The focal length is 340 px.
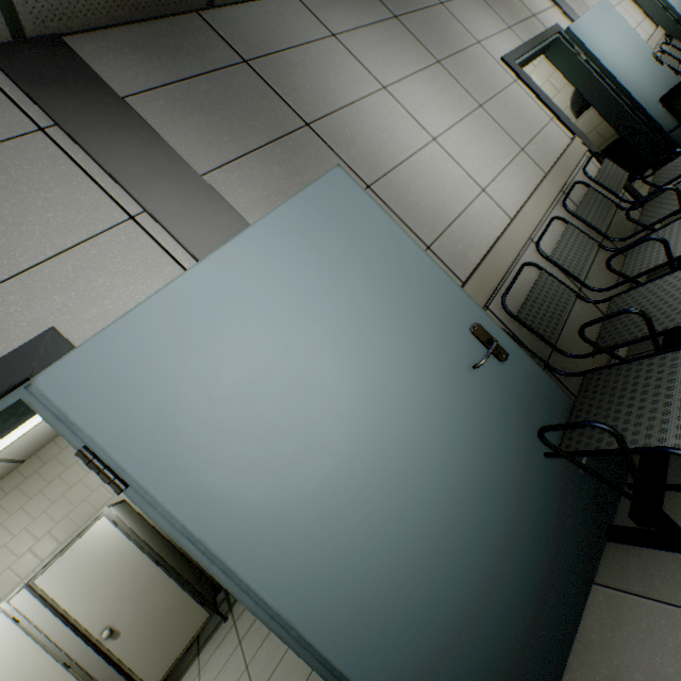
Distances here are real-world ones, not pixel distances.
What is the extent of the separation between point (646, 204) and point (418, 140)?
6.33 feet

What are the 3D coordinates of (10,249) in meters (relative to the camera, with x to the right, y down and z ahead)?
(-1.13, -0.31, 1.17)

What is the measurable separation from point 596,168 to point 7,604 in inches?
283

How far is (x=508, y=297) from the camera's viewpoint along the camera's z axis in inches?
81.8

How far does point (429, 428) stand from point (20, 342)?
1450 mm

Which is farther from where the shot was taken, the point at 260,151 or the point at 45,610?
the point at 45,610

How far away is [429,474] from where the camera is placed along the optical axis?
131 centimetres

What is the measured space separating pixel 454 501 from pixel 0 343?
1.65m

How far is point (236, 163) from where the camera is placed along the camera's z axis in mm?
1650

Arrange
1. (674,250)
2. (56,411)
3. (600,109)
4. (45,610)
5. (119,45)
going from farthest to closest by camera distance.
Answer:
1. (600,109)
2. (45,610)
3. (674,250)
4. (119,45)
5. (56,411)

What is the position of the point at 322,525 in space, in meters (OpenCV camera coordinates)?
(-0.06, 0.62, 1.14)

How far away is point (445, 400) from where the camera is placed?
142cm

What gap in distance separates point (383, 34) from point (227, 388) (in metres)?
2.92

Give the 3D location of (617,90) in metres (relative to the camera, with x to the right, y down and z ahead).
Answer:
(3.31, -2.98, 4.06)

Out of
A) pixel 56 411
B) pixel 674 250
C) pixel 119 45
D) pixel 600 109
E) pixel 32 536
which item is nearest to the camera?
pixel 56 411

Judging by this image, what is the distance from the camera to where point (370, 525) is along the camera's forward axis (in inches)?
46.7

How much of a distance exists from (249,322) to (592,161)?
3.72m

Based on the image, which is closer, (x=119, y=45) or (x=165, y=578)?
(x=119, y=45)

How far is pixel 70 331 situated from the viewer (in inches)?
45.4

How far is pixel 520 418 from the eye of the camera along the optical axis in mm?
1522

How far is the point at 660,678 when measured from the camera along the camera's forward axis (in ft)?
3.58

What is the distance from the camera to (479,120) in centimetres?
267

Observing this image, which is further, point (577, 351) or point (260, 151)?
point (577, 351)
